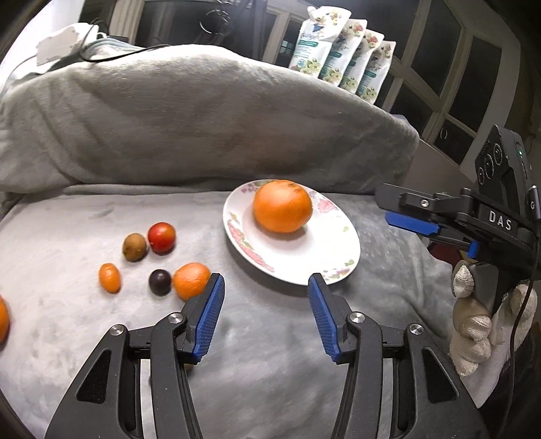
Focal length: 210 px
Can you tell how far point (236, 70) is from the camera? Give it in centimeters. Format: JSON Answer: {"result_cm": 19.2}
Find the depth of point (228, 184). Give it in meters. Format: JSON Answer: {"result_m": 0.309}
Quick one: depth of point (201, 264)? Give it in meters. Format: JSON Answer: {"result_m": 0.178}
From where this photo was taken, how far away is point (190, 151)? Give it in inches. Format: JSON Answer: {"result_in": 9.5}
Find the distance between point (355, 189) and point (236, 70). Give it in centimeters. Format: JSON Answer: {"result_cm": 32.6}
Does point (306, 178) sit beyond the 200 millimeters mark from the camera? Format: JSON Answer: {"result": true}
